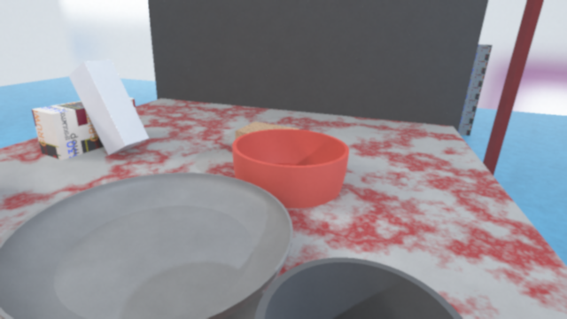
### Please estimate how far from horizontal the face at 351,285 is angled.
Approx. 89°.

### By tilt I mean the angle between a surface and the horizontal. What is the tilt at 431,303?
Approx. 89°.

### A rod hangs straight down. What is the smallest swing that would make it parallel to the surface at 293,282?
Approx. 0°.

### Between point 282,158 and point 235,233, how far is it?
Approx. 7.5 inches.

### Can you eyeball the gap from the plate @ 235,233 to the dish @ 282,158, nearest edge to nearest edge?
Approx. 0.3 inches.

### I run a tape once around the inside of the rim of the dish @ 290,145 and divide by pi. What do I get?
Approx. 5.2 inches.

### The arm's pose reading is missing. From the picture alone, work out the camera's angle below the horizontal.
Approx. 21°.

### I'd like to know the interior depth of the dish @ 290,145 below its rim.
Approx. 1.9 inches.

